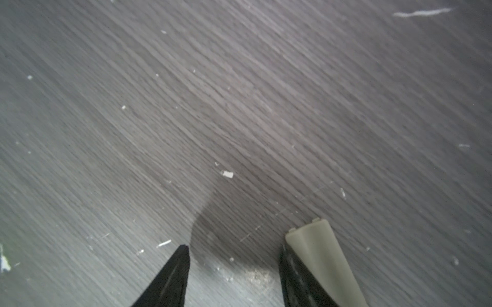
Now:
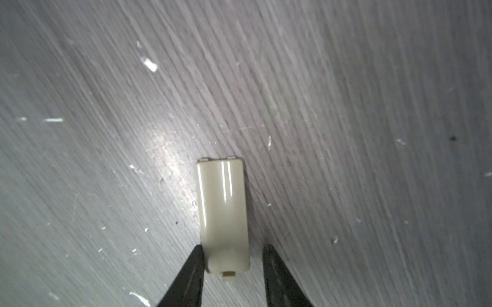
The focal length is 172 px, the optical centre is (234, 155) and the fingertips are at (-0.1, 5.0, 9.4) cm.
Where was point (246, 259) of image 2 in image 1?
out of view
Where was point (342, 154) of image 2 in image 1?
[413, 176]
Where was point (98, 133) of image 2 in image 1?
[199, 240]
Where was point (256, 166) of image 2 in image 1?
[340, 217]
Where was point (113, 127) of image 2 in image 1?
[210, 231]
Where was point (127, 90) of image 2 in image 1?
[215, 199]
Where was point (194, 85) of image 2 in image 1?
[265, 174]
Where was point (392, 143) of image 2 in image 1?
[457, 149]
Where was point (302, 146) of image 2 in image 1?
[374, 185]
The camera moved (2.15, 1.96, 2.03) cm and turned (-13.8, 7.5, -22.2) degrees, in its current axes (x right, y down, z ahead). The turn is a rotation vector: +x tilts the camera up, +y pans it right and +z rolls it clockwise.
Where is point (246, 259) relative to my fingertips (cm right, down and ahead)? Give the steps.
In image 1: out of view, so can't triangulate
Estimated depth ≈ 8.6 cm
Right of the camera ≈ 0.6 cm
Down from the camera ≈ 4.9 cm
From the fingertips = (right, down, depth) - fingertips = (0.6, 4.9, 8.6) - (-0.1, 5.0, 9.4) = (0.7, -0.1, -0.8) cm
Between the fingers? yes
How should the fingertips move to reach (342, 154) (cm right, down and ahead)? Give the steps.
In image 1: (413, 176)
Lens distortion: small
Corrected for the turn = (413, 176) rotated by (13.8, -7.5, 22.2) degrees = (356, 188)
Disparity in y = 188 - 154 = 34 px
Pixels from centre = 188 - 155 = 33 px
Depth = (focal length × move down - pixels from centre × move ahead) / disparity = (172 × 1.96 - 33 × 2.03) / 34 = (337.12 - 66.99) / 34 = 270.13 / 34 = 7.9 cm
Right of the camera = (x - centre x) × depth / focal length = (342 - 234) × 7.9 / 172 = 5.0 cm
Down from the camera = (y - centre y) × depth / focal length = (154 - 155) × 7.9 / 172 = 0.0 cm
From the fingertips = (right, down, depth) - fingertips = (5.0, 0.0, 7.9) - (-0.1, 5.0, 9.4) = (5.1, -5.0, -1.5) cm
Between the fingers? no
